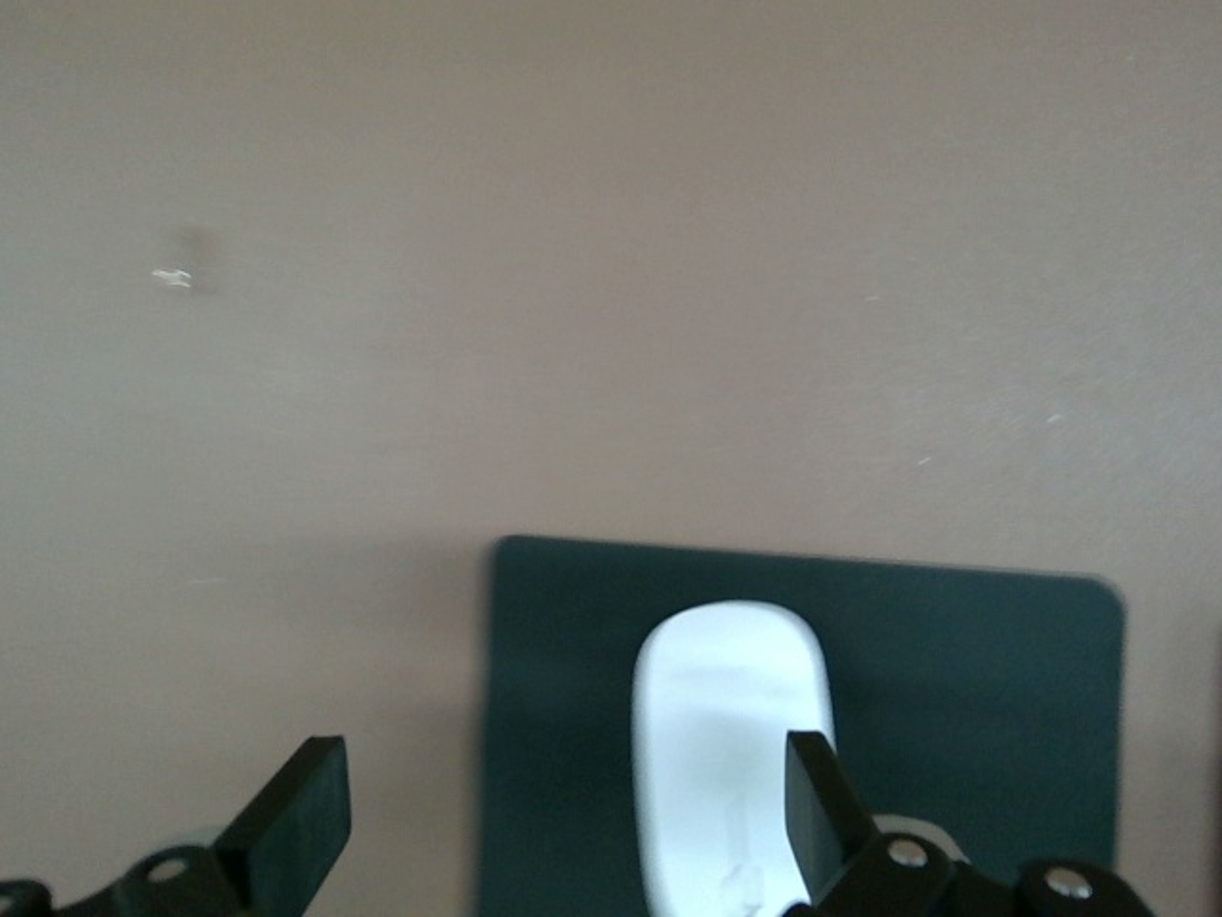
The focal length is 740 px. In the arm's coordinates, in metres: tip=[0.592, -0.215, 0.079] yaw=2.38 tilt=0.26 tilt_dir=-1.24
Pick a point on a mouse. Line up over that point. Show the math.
Mouse: at (732, 673)
Where the gripper would land: (643, 661)
Error right in the image ≈ 0.029 m
Error up in the image ≈ -0.003 m
Image right, in the arm's axes = (cos(yaw), sin(yaw)) = (cos(2.38), sin(2.38)) = (-0.724, 0.690)
Image up, in the arm's axes = (-sin(yaw), cos(yaw)) = (-0.690, -0.724)
Move = error right × image right + error up × image up = 0.029 × (-0.724, 0.690) + (-0.003) × (-0.690, -0.724) = (-0.019, 0.022) m
Goal = tip + move = (0.592, -0.215) + (-0.019, 0.022) = (0.573, -0.193) m
Length of the move = √((-0.019)² + 0.022²) = 0.029 m
Lined up to begin with (within 0.02 m)? 0.029 ≥ 0.02, so no
